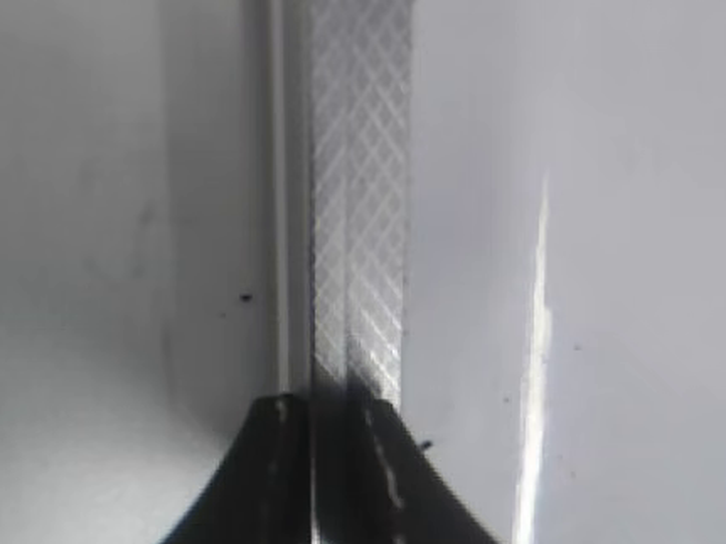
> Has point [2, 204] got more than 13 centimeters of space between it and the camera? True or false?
false
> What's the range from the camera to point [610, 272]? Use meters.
Looks like 0.131 meters.
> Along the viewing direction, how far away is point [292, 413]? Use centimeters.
It's about 11.0 centimeters away.
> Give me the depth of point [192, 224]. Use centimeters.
I'd estimate 10.4 centimeters.
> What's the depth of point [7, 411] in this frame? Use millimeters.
That's 103 millimeters.
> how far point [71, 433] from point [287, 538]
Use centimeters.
Somewhere around 3.7 centimeters.
